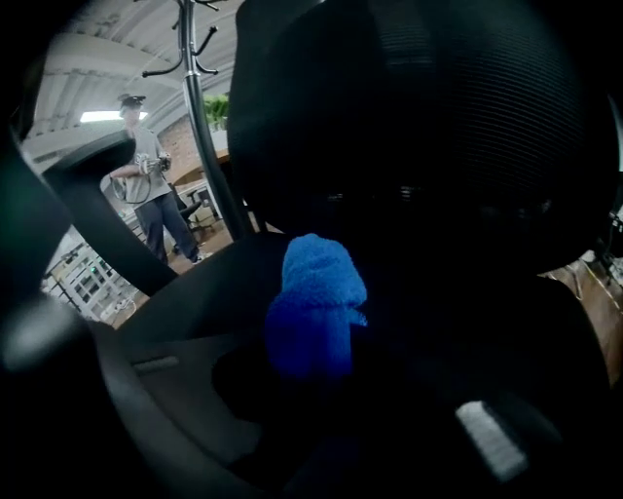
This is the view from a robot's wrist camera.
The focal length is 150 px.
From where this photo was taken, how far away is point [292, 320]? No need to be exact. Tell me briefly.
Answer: Along the camera's viewing axis, point [292, 320] is 0.06 meters out.
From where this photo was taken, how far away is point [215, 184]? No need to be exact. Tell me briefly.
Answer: Along the camera's viewing axis, point [215, 184] is 0.35 meters out.
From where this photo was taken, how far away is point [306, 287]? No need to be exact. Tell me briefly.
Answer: Along the camera's viewing axis, point [306, 287] is 0.07 meters out.
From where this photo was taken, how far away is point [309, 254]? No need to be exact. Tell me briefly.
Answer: Along the camera's viewing axis, point [309, 254] is 0.09 meters out.
